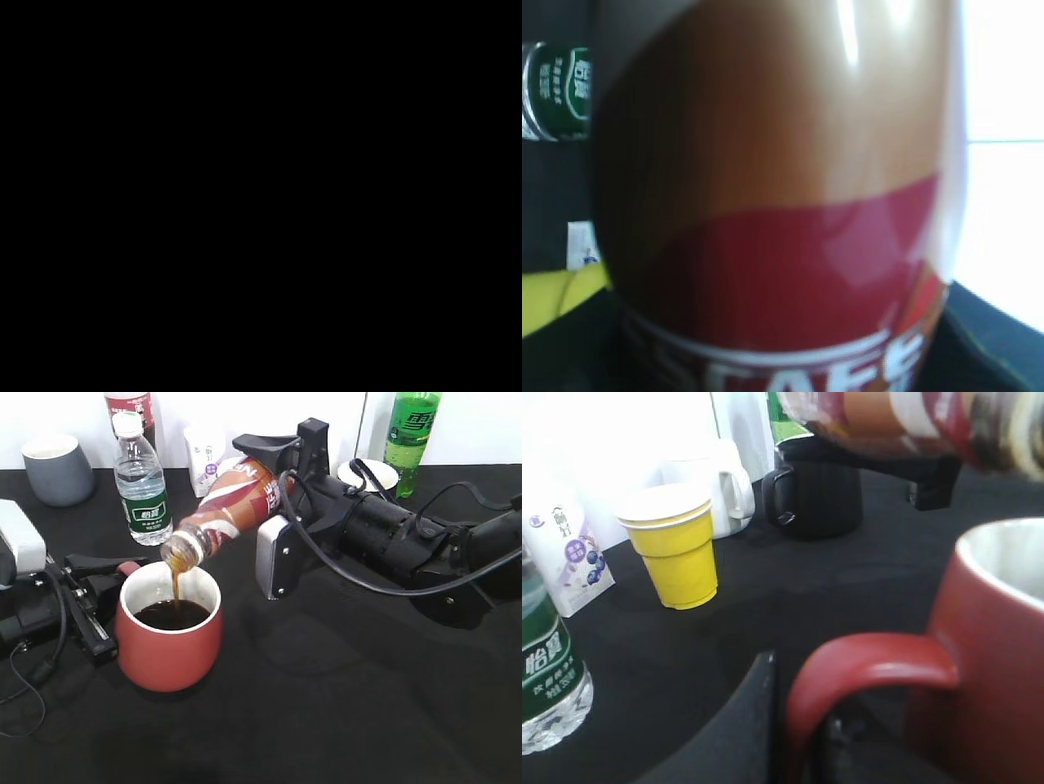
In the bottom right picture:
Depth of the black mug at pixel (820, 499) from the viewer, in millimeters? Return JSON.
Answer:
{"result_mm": 382}
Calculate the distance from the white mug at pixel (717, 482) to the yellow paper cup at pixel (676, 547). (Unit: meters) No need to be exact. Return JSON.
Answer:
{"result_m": 0.14}
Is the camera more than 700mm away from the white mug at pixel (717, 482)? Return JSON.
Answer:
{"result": false}
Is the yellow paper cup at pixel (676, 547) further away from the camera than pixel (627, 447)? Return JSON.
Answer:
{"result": false}
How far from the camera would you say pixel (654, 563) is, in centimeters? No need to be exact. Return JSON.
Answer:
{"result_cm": 30}
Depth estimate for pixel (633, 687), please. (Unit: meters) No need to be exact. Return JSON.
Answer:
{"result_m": 0.25}
